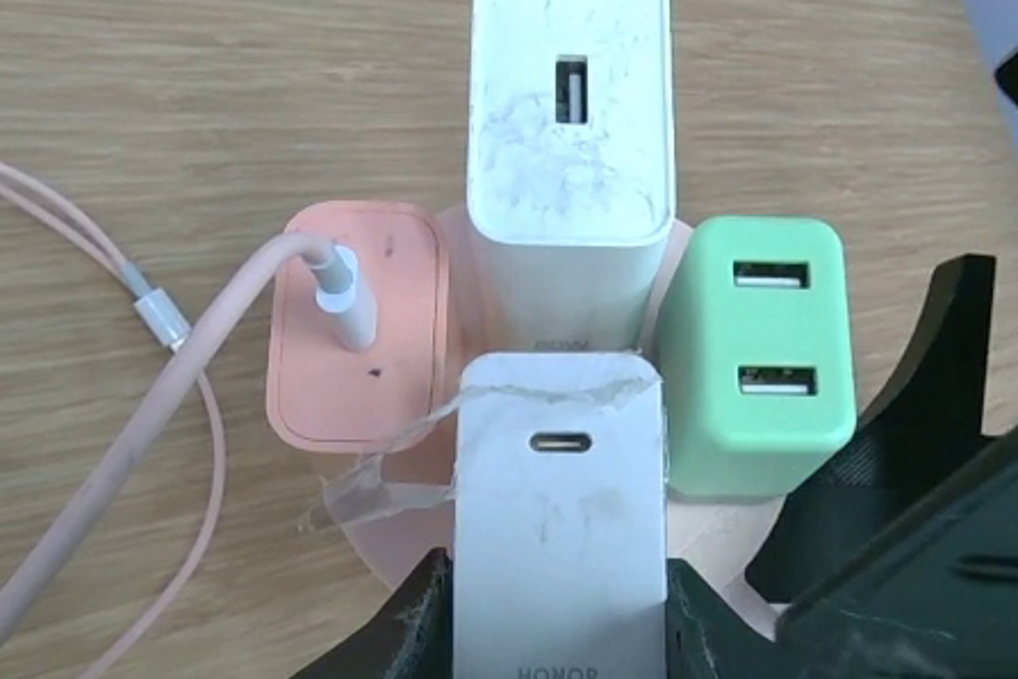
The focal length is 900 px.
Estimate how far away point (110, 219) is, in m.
0.254
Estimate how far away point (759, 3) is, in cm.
44.3
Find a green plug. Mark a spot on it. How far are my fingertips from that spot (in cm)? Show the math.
Where the fingertips would meet: pixel (560, 584), depth ≈ 14.9 cm
Green plug: pixel (752, 345), depth ≈ 13.6 cm
Ahead = object depth − fingertip depth = 13.6 − 14.9 = -1.3 cm
Right of the fingertips ≈ 3.0 cm
Down from the fingertips ≈ -3.8 cm
Distance = √(ahead² + right² + down²) = √((-1.3)² + 3.0² + (-3.8)²) = 5.0 cm
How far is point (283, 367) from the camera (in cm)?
15.7
